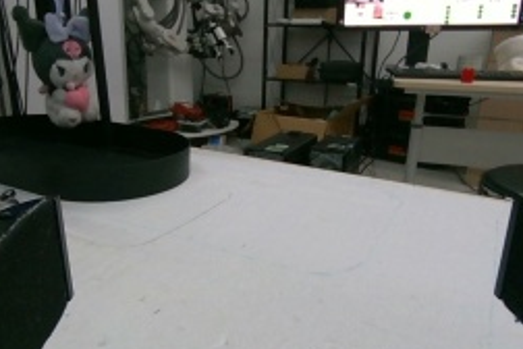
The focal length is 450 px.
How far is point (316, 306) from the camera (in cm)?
23.6
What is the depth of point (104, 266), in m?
0.273
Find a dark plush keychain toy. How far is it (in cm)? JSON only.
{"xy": [54, 38], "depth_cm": 46.3}
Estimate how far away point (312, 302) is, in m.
0.238
